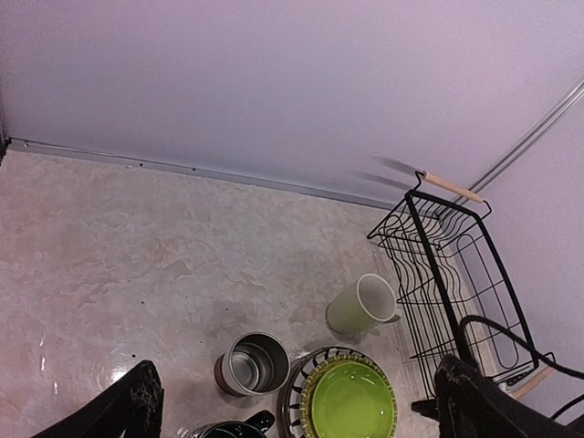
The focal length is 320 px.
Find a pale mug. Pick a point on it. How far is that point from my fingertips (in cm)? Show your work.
Where the fingertips would meet: pixel (296, 379), depth: about 9.4 cm
Pale mug: pixel (363, 310), depth: about 45.5 cm
Ahead = object depth - fingertip depth = 45.5 - 9.4 = 36.1 cm
Right of the fingertips: about 10.3 cm
Down from the fingertips: about 8.3 cm
Straight-line distance = sqrt(ahead^2 + right^2 + down^2) = sqrt(36.1^2 + 10.3^2 + 8.3^2) = 38.4 cm
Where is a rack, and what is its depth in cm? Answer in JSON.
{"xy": [461, 291], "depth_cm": 79.4}
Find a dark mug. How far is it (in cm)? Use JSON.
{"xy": [256, 424], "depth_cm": 31.6}
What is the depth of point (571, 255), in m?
0.618
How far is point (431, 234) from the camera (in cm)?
88.1
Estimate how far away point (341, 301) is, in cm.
49.8
